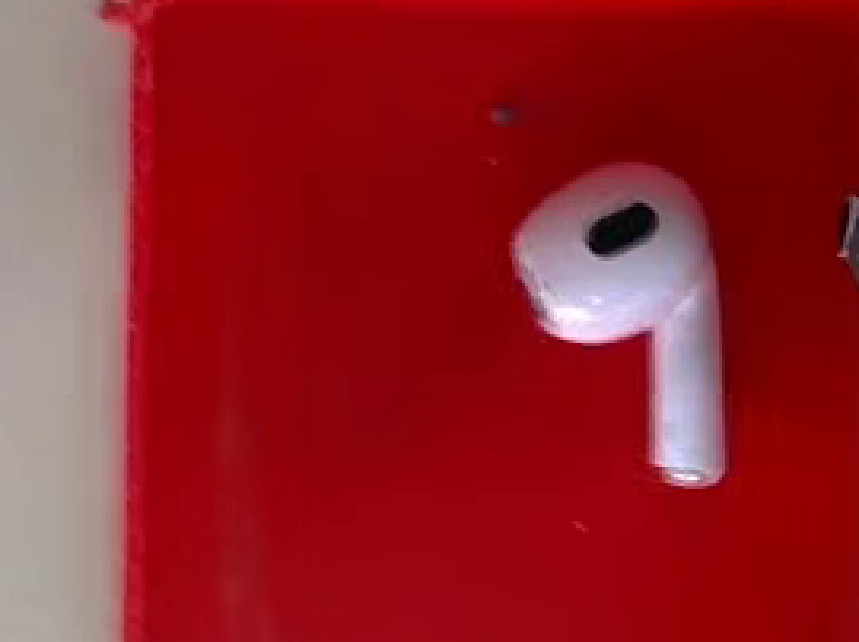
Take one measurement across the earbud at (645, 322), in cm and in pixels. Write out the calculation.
Physical size ≈ 3.2 cm
Endpoints: (582, 179), (715, 482)
Size in the image = √((715 − 582)² + (482 − 179)²) = 331 px
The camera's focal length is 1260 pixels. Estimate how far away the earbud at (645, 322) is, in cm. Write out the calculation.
Depth = focal length × physical size / size in the image = 1260 × 3.2 / 331 = 12.2 cm
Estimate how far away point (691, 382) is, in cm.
12.1
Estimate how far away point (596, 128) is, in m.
0.129
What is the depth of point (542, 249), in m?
0.118
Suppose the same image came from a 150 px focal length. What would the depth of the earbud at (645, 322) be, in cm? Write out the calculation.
Depth = focal length × physical size / size in the image = 150 × 3.2 / 331 = 1.5 cm
